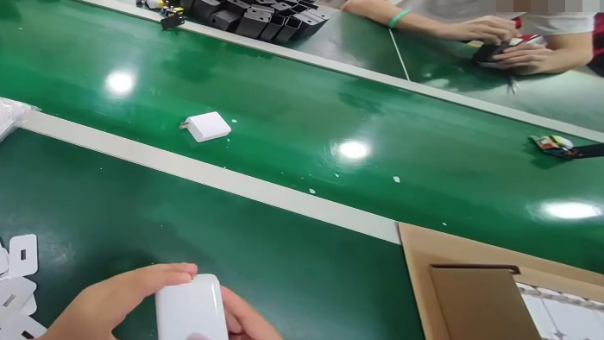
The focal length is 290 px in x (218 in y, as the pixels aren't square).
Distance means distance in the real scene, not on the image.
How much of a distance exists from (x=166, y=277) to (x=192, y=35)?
24.79 inches

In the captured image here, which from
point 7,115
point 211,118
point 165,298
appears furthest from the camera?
point 211,118

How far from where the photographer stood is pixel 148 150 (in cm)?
35.9

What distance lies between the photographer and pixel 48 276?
25.3 cm

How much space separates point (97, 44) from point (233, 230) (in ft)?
1.867

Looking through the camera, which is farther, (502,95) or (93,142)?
(502,95)

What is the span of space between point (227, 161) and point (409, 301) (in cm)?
28.5

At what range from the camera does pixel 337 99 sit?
2.208 ft

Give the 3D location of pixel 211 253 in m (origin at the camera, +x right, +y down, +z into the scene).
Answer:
(-0.099, 0.132, 0.367)

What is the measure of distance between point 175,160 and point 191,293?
212 millimetres

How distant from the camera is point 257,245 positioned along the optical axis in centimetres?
40.3

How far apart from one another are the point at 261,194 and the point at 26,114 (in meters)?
0.363

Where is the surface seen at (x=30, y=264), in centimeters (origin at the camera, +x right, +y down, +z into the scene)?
(-25.5, 14.1, 24.0)

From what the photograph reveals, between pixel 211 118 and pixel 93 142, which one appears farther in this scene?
pixel 211 118

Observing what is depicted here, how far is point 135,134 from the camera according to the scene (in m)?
0.385

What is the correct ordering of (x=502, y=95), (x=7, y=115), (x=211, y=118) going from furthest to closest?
(x=502, y=95)
(x=211, y=118)
(x=7, y=115)

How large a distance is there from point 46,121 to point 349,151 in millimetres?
494

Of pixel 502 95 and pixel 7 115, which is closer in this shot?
pixel 7 115

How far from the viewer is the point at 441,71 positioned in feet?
3.454

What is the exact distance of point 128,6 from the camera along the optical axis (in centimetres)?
50.5

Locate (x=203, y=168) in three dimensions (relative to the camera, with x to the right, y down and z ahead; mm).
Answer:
(-122, 4, 404)

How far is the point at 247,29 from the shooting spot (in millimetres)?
614

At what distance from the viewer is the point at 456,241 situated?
0.565 metres
